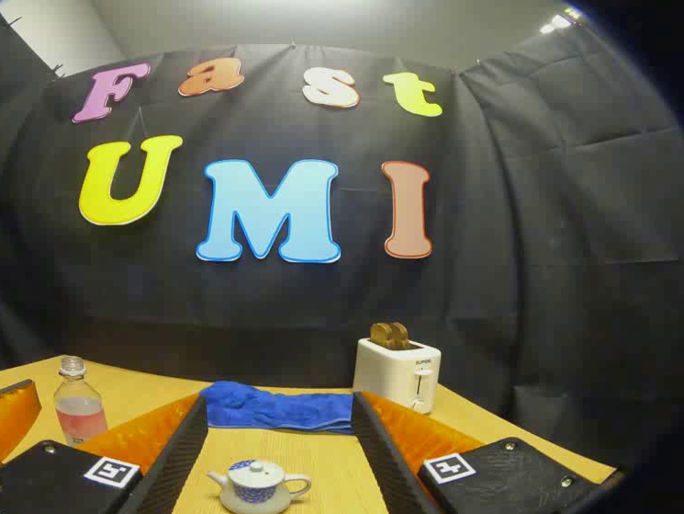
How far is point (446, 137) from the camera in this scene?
86.7 centimetres

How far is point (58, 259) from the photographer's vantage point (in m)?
0.531

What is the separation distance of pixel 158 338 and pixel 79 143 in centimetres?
76.6

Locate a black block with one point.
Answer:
(40, 490)

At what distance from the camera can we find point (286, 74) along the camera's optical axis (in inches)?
31.80

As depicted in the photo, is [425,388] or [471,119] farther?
[471,119]

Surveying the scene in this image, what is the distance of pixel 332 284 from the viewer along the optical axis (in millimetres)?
709

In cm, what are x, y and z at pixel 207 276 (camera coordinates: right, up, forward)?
(-31.8, -5.1, 64.7)

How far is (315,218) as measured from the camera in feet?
2.355

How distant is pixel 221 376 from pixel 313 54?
4.101 feet

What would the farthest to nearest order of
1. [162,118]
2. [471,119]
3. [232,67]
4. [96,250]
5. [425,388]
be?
[471,119] → [232,67] → [162,118] → [96,250] → [425,388]

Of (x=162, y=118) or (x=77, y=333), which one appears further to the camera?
(x=162, y=118)

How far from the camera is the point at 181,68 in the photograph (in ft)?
2.414

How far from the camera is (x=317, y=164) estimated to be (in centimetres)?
75.0

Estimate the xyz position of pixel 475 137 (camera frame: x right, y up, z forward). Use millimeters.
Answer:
(490, 468, 873)

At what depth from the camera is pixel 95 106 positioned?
614mm

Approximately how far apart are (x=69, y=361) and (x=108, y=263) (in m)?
0.529

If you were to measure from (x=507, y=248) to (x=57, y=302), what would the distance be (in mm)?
1348
